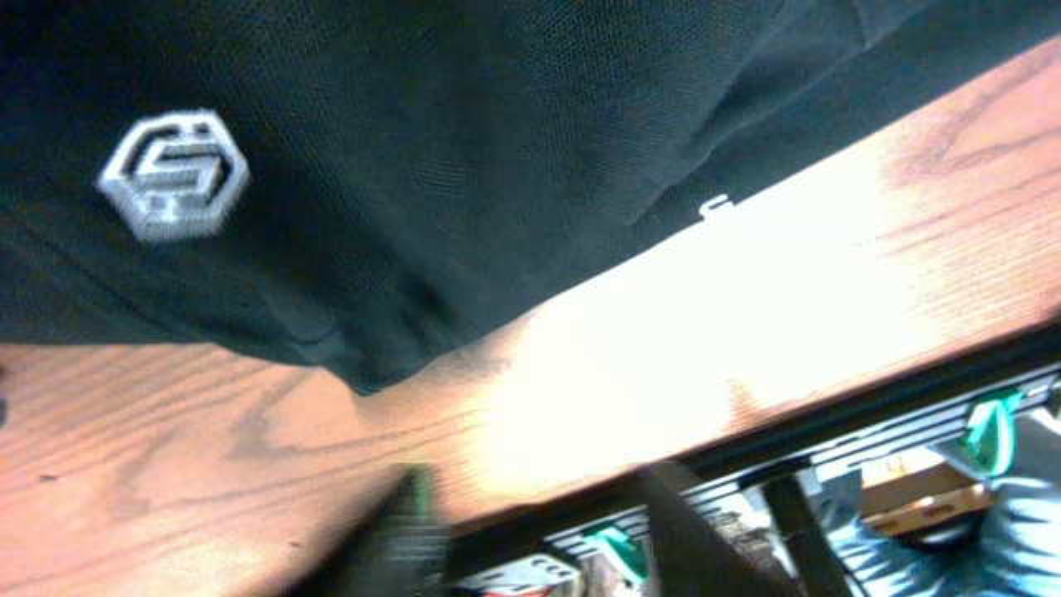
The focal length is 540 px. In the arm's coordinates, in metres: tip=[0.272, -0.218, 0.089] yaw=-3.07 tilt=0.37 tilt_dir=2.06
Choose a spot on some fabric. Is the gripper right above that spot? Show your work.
Fabric: pixel (488, 141)
Where the gripper would land: (484, 195)
Gap right in the image ~ 0.002 m
Gap up in the image ~ 0.017 m
Image right, in the arm's axes = (cos(yaw), sin(yaw)) = (cos(-3.07), sin(-3.07)) = (-0.997, -0.072)
Image up, in the arm's axes = (-sin(yaw), cos(yaw)) = (0.072, -0.997)
Move = gap right * image right + gap up * image up = 0.002 * (-0.997, -0.072) + 0.017 * (0.072, -0.997) = (-0.001, -0.017) m
New position = tip + move = (0.272, -0.218) + (-0.001, -0.017) = (0.271, -0.235) m
Length of the move = sqrt((-0.001)**2 + (-0.017)**2) = 0.017 m
Lined up (within 0.02 m)? 0.017 < 0.02, so yes
